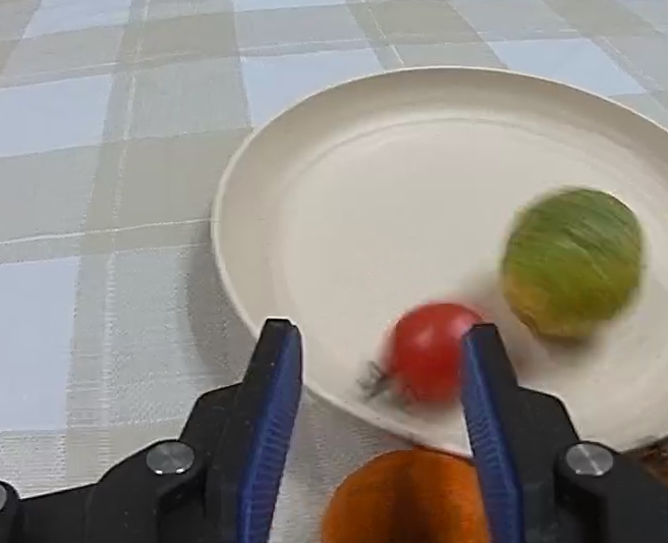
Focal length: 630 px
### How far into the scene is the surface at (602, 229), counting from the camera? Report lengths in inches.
Approximately 8.1 in.

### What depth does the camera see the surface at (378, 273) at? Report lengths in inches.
Maybe 10.4 in.

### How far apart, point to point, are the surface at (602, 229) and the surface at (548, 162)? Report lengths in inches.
My estimate is 4.3 in.

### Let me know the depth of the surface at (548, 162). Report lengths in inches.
Its depth is about 12.0 in.

